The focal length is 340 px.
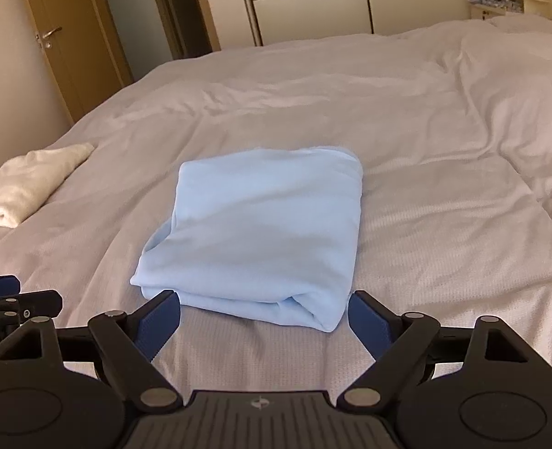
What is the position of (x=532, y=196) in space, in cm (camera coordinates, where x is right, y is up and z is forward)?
(34.1, 3.8, 36.5)

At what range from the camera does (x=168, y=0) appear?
2.800 metres

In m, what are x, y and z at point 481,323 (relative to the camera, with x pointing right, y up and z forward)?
(0.061, -0.029, 0.086)

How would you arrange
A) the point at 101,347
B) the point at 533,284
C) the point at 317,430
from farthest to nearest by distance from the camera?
the point at 533,284 → the point at 101,347 → the point at 317,430

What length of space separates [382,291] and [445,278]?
66mm

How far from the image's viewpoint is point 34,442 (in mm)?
38

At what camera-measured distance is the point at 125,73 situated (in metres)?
2.232

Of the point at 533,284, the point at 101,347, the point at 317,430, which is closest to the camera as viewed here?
the point at 317,430

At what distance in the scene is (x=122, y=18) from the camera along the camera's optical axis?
9.353 feet

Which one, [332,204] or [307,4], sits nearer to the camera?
[332,204]

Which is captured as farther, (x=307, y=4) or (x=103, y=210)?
(x=307, y=4)

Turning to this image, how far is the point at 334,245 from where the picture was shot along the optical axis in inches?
12.91

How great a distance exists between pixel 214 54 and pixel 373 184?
46.43 inches

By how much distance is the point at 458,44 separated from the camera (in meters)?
0.807

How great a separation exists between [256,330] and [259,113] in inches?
21.19

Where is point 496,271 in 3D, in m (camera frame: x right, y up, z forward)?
(0.220, -0.046, 0.291)

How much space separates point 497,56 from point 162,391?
959mm

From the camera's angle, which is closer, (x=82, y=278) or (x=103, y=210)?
(x=82, y=278)

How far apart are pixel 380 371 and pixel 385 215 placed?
0.331m

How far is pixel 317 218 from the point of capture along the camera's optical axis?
14.00 inches

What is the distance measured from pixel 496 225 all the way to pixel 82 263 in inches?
20.75

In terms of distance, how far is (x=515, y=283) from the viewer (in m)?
0.276

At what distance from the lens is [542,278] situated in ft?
0.889
